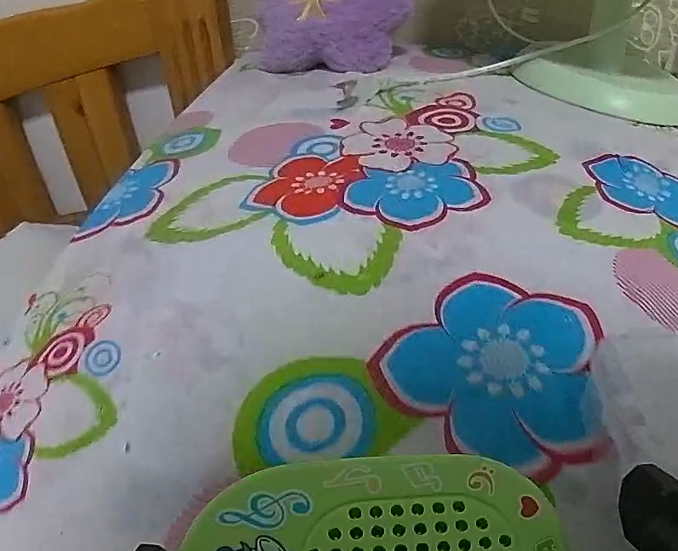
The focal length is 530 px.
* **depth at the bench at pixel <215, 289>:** 0.215 metres
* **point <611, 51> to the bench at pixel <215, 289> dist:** 0.388 metres
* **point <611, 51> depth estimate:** 0.385 metres
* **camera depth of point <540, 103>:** 0.374 metres
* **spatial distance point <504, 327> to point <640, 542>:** 0.101 metres
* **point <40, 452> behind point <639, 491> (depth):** 0.060 metres
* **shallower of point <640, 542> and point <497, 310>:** point <640, 542>
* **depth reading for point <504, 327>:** 0.185 metres
